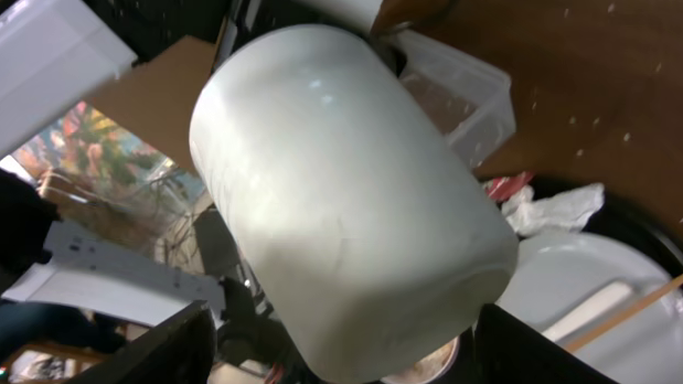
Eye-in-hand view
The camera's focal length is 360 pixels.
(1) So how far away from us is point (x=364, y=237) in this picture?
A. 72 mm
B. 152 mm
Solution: A
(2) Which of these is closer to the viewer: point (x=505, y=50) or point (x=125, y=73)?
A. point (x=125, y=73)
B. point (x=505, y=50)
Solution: A
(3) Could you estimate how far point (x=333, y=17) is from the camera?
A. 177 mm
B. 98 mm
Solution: A
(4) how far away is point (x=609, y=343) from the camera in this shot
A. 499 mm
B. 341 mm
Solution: B
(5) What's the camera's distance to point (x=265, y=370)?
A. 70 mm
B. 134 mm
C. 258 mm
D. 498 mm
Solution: D
